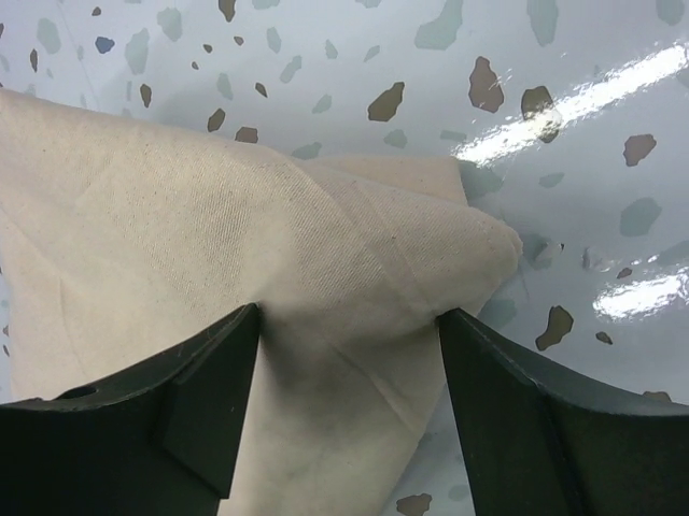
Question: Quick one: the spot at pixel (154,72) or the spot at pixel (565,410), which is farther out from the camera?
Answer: The spot at pixel (154,72) is deeper.

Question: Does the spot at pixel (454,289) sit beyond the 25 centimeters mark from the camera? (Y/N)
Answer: N

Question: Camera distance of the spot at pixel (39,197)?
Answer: Approximately 16.5 centimeters.

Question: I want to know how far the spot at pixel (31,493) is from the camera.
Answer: Close to 5.0 centimeters.

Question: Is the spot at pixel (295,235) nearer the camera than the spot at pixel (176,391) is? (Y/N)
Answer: N

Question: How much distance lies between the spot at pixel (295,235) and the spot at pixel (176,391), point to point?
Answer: Estimated: 6.5 centimeters.

